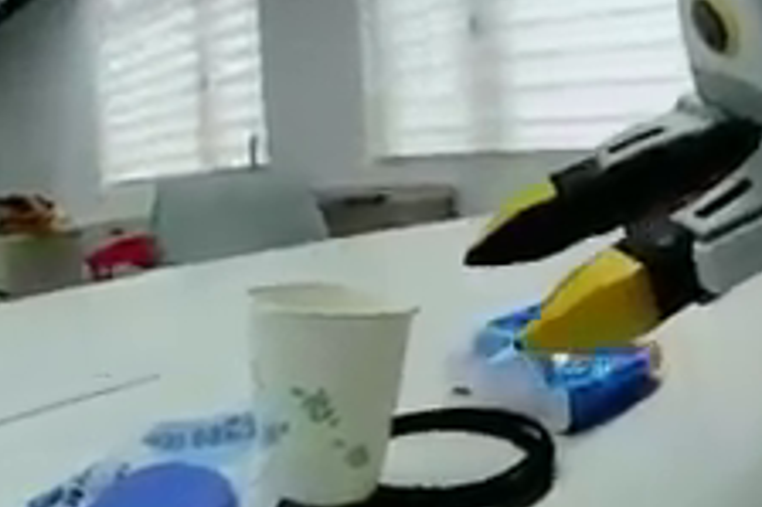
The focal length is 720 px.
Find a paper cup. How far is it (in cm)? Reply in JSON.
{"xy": [328, 348], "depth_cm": 27.1}
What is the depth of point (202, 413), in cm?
47.3
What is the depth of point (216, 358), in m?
0.606
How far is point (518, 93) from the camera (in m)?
2.563
